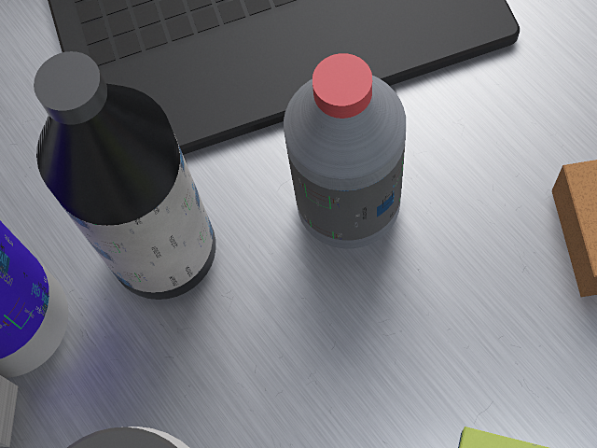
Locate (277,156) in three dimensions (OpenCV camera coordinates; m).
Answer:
(-0.014, -0.045, 0.632)

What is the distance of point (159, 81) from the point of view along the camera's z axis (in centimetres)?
64.6

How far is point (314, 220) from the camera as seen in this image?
578mm

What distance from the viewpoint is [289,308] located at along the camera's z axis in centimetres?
59.2

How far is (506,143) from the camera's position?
62.4cm

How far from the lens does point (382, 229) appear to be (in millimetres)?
594

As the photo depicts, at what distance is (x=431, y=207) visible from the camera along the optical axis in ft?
2.005

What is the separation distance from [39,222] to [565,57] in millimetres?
368

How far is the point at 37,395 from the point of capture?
1.911 ft

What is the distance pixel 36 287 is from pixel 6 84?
194 mm

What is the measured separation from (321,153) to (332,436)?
0.568 ft

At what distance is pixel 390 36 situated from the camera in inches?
25.45

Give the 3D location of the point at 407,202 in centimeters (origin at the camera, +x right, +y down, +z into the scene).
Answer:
(7.0, -1.4, 61.4)

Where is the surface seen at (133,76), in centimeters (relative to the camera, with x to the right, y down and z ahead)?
(-11.3, -10.1, 64.9)

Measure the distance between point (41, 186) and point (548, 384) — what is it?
0.349m

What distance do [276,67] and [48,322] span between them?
8.93 inches

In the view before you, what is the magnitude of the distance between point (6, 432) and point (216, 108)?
245 mm

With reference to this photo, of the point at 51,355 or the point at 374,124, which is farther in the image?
the point at 51,355

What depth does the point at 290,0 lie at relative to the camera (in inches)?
26.06
